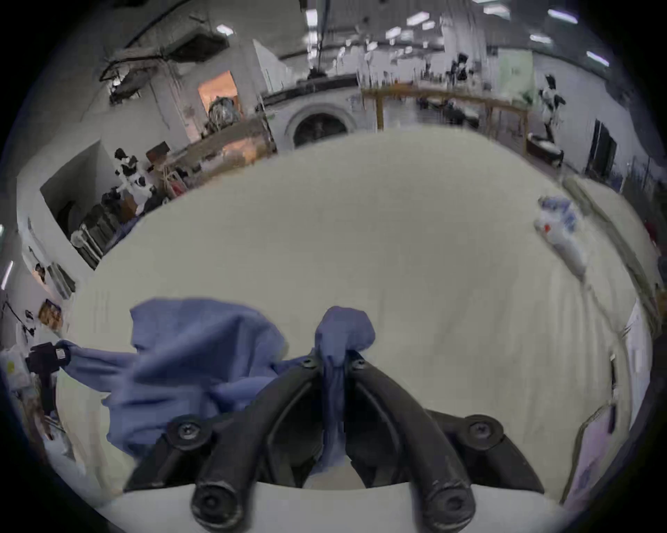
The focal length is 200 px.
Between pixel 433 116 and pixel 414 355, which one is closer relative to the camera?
pixel 414 355

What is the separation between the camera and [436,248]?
0.805 feet

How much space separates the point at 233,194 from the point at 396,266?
51.0cm

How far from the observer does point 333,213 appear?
1.111 feet

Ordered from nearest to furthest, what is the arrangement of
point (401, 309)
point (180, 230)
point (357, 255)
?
point (401, 309) < point (357, 255) < point (180, 230)

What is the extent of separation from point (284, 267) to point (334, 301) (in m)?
0.096

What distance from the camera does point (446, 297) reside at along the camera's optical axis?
0.201 metres

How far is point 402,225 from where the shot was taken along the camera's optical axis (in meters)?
0.287

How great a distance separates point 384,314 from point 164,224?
0.778 metres

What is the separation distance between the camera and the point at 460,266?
0.722ft

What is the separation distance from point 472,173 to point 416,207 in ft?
0.761

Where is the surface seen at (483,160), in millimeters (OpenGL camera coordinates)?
(428, 303, -401)

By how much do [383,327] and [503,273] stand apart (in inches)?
7.07

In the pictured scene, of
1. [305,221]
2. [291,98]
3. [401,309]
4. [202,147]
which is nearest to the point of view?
[401,309]

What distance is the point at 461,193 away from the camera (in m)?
0.313

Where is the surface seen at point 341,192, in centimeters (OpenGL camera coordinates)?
(1.6, 15.0, -38.0)

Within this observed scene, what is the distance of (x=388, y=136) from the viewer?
0.604m

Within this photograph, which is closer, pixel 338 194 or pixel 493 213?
pixel 493 213

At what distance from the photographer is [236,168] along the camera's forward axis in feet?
4.092

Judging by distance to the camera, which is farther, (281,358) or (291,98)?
(291,98)

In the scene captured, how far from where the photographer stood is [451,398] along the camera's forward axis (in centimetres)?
13.6

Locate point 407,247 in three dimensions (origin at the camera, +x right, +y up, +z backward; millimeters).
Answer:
(102, 26, -257)

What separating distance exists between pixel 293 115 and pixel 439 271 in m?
1.225
